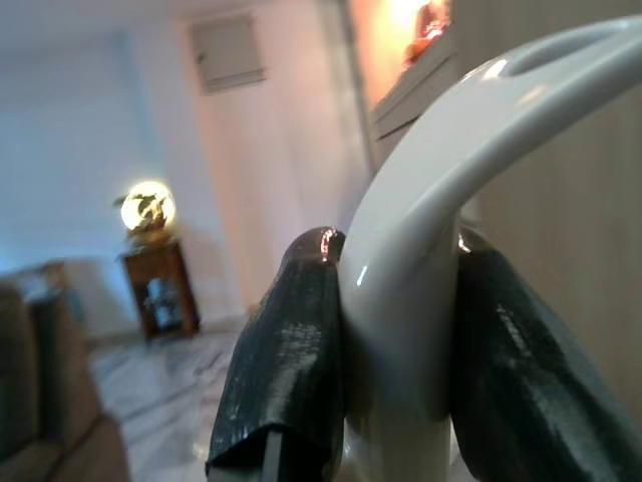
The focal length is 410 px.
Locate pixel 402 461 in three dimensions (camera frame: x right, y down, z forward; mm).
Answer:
(15, 43, 76)

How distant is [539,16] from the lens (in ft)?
2.95

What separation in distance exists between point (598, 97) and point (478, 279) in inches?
1.33

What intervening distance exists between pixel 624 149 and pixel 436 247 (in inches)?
42.57

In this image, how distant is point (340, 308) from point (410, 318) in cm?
1.1

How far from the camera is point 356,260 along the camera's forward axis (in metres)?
0.06

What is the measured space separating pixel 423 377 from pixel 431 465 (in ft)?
0.08

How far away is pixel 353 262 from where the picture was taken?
0.06 metres

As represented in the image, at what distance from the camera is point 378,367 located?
0.07 m

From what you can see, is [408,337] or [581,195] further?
[581,195]

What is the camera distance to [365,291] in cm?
6.1

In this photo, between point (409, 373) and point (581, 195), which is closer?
point (409, 373)

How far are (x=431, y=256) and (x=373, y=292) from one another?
10 mm

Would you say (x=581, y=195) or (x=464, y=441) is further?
(x=581, y=195)

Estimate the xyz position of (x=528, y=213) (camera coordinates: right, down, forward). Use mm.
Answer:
(469, -47, 930)

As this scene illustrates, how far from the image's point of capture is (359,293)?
6.2 cm

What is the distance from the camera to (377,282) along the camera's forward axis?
60 mm

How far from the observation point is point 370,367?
66 mm

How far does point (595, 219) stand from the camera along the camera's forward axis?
0.93 m

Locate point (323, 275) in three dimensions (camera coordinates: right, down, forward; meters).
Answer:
(0.000, 0.007, 0.067)
